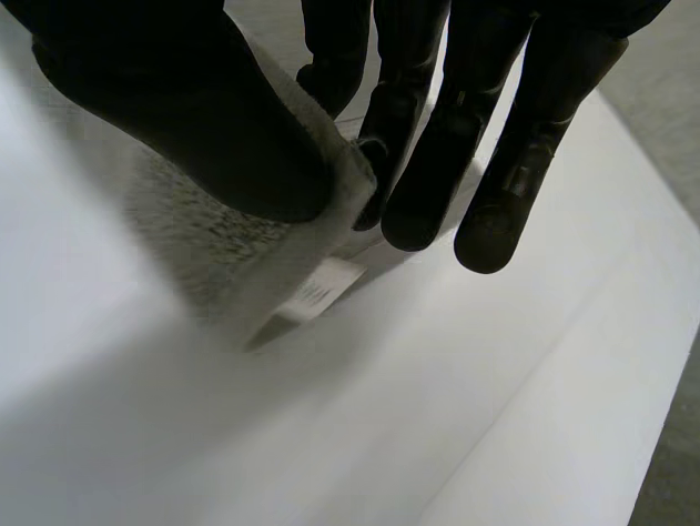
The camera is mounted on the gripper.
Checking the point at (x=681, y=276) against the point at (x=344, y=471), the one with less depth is the point at (x=344, y=471).
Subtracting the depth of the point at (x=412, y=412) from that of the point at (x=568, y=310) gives 0.119 metres.
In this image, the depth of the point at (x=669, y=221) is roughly 0.575 metres.
